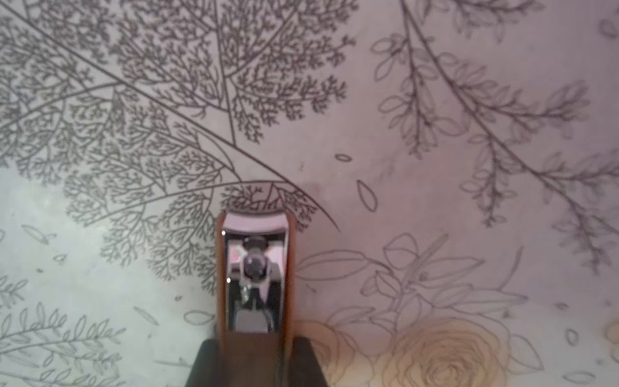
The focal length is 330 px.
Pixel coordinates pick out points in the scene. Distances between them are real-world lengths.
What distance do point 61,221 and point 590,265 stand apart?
0.463 ft

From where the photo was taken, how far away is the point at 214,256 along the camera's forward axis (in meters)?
0.089

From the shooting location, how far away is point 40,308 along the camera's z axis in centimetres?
8.8

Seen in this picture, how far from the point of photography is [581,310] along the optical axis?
0.107m

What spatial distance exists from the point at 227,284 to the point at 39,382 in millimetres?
79

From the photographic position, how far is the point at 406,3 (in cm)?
7.3

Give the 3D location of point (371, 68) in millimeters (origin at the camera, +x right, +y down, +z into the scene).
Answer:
(13, -26, 77)

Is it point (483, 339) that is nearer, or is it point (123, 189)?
point (123, 189)

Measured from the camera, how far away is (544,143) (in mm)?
88

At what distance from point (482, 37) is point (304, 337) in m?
0.083

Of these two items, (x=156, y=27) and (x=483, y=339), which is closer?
(x=156, y=27)

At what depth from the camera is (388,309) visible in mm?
101

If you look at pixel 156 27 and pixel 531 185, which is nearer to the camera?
pixel 156 27

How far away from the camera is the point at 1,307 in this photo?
0.086m

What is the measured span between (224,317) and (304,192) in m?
0.035

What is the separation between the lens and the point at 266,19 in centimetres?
7.0

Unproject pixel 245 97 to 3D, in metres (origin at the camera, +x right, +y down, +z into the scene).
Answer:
(-0.015, -0.021, 0.075)

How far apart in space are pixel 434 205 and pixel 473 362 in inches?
2.01

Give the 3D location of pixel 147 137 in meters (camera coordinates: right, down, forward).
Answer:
(-0.040, -0.013, 0.075)

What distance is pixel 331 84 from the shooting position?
7.7 cm

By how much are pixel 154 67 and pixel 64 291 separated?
0.066 meters
